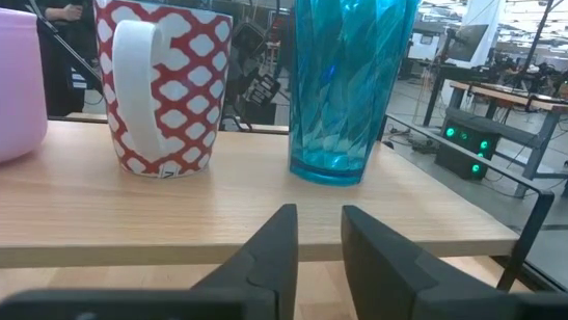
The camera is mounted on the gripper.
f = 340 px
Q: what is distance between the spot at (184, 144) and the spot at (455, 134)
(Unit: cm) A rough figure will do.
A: 291
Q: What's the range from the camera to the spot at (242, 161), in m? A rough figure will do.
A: 0.28
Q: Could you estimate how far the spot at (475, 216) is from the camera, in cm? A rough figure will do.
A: 24
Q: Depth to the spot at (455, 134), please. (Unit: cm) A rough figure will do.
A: 274
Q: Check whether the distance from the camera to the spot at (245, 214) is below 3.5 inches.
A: no
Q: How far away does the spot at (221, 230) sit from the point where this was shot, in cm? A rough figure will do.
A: 18
